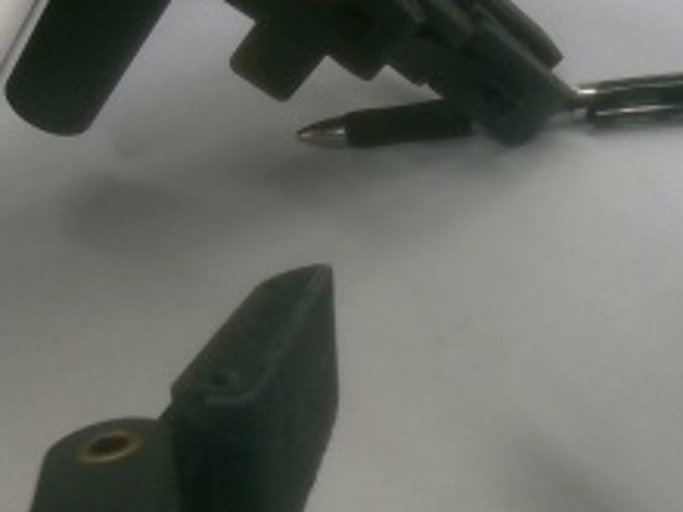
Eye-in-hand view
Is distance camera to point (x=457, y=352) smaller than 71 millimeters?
no
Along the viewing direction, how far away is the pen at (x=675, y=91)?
about 192 millimeters
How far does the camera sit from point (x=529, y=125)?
about 192 millimeters
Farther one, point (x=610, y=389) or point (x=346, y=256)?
point (x=346, y=256)
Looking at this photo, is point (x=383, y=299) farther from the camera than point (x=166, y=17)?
no
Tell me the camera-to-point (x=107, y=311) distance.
about 195 millimeters
